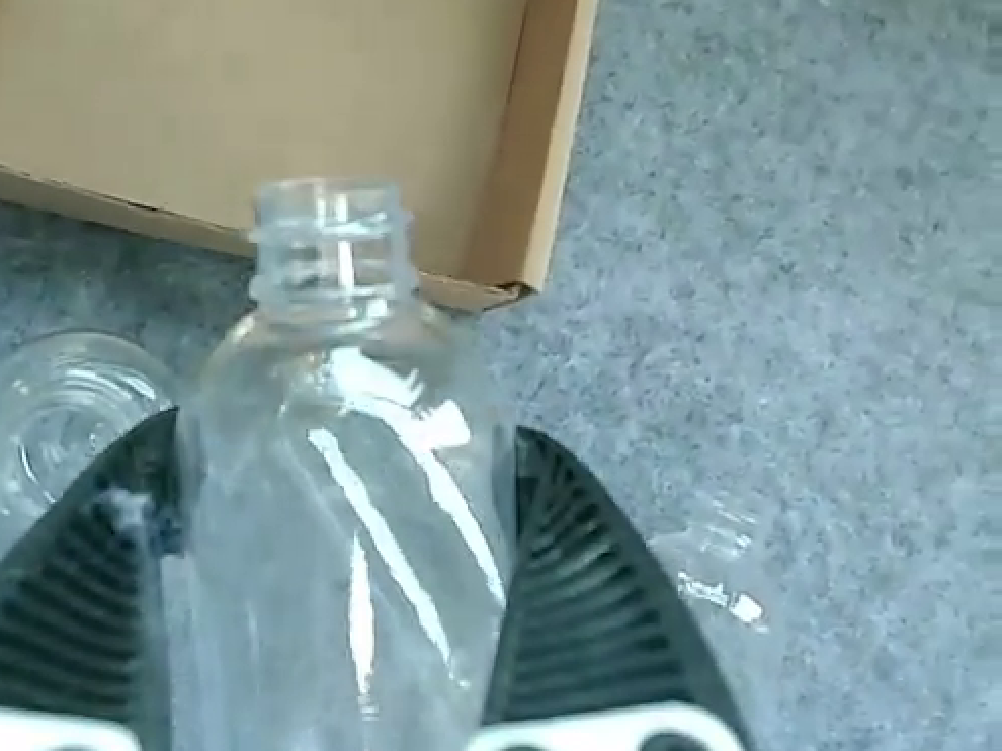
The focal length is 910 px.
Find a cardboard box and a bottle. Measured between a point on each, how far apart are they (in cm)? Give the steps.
Cardboard box: pixel (177, 1), depth: about 25.0 cm
Bottle: pixel (347, 456), depth: about 10.7 cm
Offset across the image: about 10.9 cm
Depth offset = 25.0 - 10.7 = 14.3 cm
Straight-line distance = sqrt(offset across the image^2 + depth offset^2) = sqrt(10.9^2 + 14.3^2) = 18.0 cm
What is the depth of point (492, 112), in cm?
25.9
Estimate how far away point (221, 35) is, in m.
0.250
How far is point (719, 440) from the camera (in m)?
0.255
